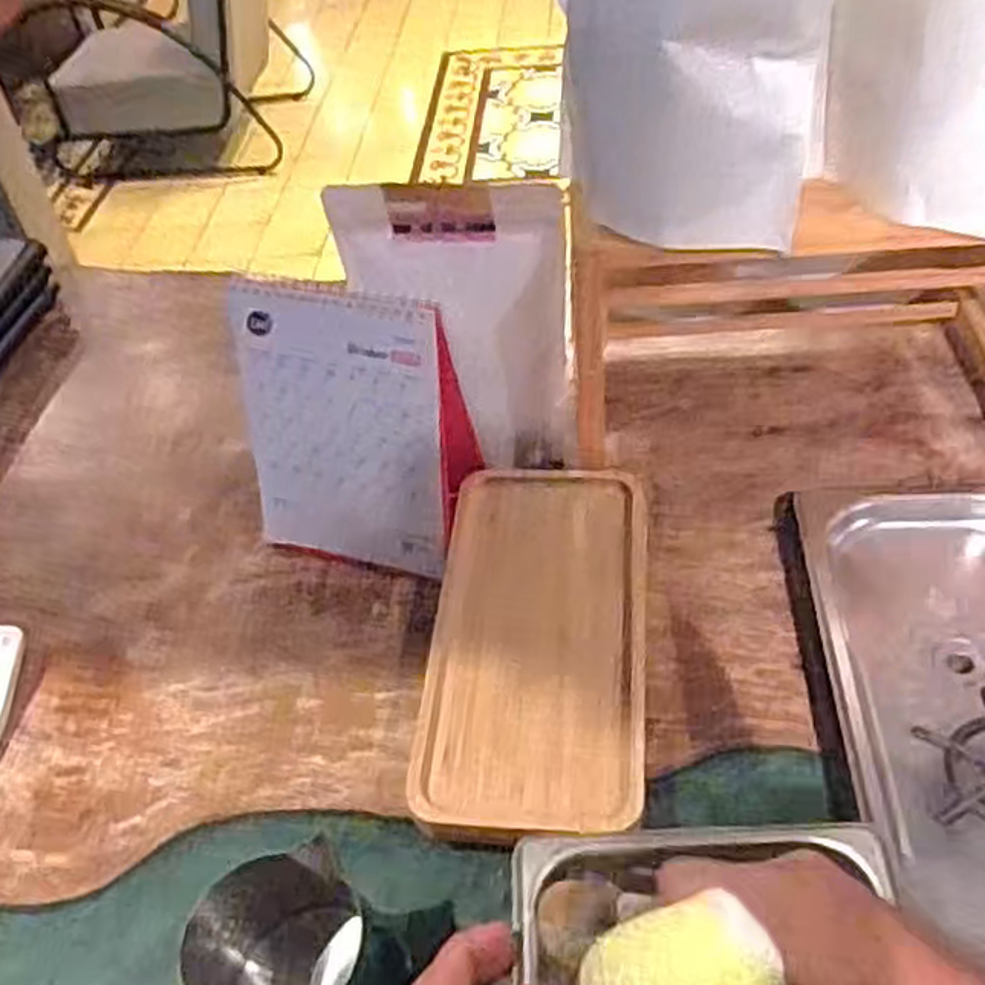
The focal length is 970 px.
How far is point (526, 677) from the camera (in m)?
0.624
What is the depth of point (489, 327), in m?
0.683
